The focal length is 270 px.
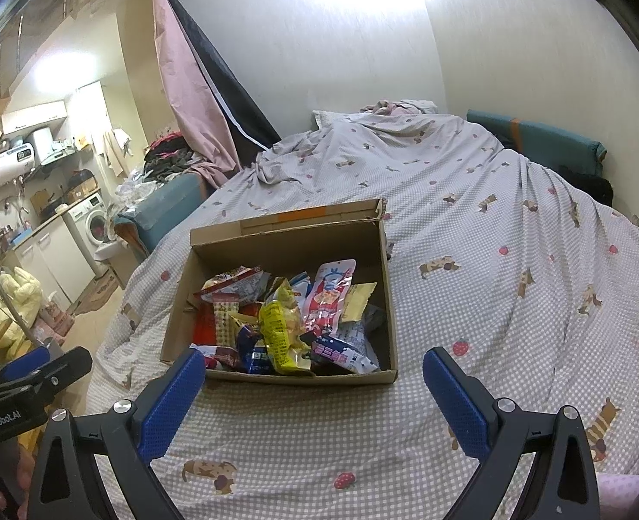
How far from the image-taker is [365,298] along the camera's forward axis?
28.5 cm

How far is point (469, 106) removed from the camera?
1.264 meters

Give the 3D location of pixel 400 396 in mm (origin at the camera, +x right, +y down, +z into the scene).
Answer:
(95, 156, 267)

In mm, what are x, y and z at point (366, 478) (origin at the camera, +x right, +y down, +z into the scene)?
(49, 215, 195)

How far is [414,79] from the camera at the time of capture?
140.4 cm

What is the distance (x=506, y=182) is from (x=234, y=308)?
0.695 meters

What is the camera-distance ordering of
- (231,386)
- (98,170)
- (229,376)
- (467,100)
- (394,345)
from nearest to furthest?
(394,345) → (229,376) → (231,386) → (467,100) → (98,170)

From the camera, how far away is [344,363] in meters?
0.250

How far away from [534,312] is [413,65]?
1.784 meters

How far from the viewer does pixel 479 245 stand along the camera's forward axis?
1.421 ft

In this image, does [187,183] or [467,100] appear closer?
[187,183]

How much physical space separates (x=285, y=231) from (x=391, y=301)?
165mm

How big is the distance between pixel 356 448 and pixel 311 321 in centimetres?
15.6

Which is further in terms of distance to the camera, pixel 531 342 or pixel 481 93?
pixel 481 93

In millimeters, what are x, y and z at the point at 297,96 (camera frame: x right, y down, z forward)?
(-133, -1038, 1452)

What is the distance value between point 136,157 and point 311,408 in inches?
139.27

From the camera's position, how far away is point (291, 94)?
56.68 inches

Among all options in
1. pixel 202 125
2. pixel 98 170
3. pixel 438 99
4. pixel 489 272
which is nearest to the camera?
pixel 489 272

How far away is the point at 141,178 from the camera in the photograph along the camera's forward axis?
91.9cm

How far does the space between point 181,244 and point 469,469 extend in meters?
0.714

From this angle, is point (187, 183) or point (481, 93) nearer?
point (187, 183)

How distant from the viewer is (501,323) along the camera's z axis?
0.296 m

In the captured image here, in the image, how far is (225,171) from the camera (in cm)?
108.3
